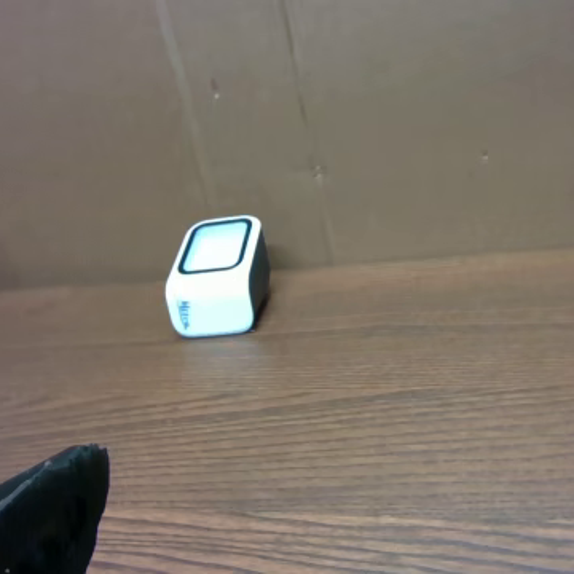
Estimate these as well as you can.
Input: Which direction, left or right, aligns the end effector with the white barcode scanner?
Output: left
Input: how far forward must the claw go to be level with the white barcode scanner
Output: 15.3 inches
